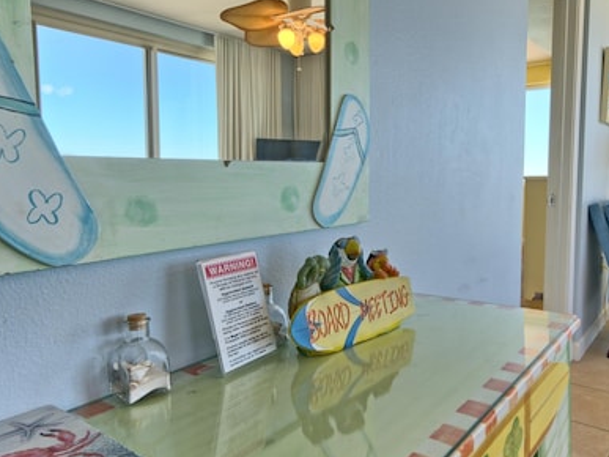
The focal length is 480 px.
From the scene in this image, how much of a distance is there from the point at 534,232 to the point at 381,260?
10.2 feet

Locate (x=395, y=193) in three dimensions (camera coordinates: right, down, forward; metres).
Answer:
(0.22, -0.08, 1.12)

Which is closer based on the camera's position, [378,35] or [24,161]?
[24,161]

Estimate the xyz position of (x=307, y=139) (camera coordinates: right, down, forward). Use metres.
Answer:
(0.01, -0.17, 0.89)

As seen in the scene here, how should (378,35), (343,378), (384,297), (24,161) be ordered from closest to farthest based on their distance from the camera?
(24,161)
(343,378)
(384,297)
(378,35)

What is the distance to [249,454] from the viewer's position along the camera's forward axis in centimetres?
53

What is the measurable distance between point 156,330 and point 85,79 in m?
0.34

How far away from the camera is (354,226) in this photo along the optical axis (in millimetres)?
1017

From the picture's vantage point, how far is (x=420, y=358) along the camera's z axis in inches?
30.2

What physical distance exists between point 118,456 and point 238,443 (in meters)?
0.12

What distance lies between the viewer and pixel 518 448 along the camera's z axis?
28.9 inches

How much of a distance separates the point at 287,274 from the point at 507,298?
44.9 inches

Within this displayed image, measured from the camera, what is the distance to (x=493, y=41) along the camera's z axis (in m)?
1.48

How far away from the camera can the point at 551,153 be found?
250cm

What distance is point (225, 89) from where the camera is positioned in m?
0.77

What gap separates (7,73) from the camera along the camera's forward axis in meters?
0.54

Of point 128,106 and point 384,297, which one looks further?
point 384,297

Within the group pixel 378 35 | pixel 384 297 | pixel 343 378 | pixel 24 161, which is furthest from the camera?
pixel 378 35

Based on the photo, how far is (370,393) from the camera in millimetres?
656

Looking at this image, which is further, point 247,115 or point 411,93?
point 411,93

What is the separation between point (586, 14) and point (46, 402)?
2.92 meters

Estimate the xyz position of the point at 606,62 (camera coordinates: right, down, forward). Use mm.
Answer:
(1874, -1030, 2739)

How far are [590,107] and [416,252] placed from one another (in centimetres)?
211
